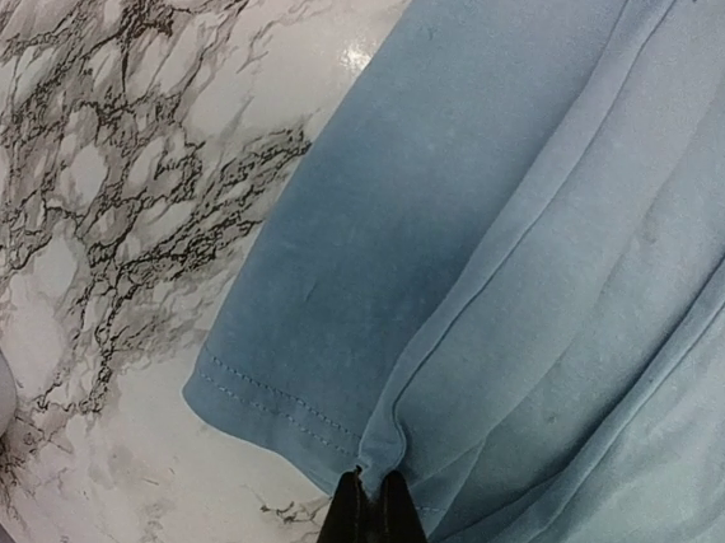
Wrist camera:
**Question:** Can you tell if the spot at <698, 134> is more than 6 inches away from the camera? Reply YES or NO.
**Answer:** NO.

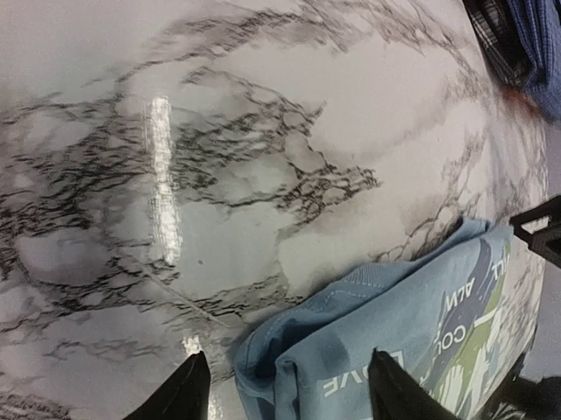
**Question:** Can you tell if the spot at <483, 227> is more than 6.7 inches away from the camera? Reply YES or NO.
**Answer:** YES.

